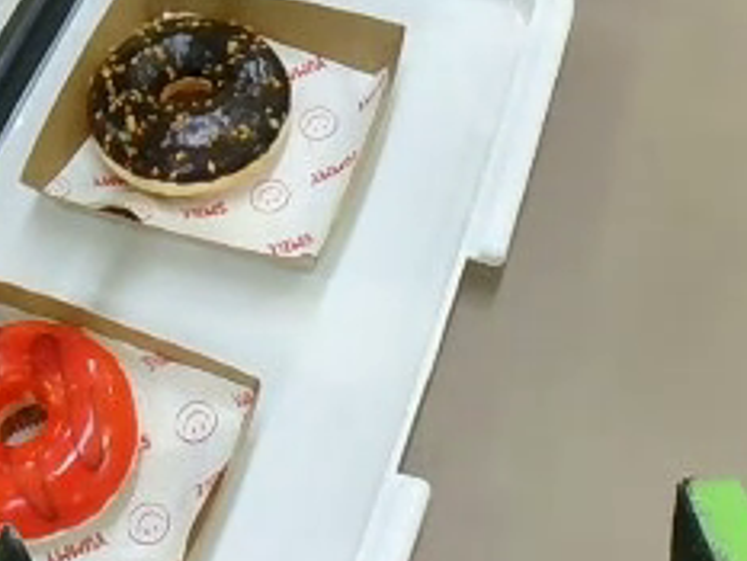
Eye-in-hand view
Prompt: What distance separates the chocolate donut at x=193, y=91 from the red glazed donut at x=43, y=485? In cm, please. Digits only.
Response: 19.3

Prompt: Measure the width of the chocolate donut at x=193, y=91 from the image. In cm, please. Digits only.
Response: 9.2

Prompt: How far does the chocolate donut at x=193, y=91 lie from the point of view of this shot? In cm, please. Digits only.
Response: 52.7

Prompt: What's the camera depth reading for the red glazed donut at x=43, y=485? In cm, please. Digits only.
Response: 43.0

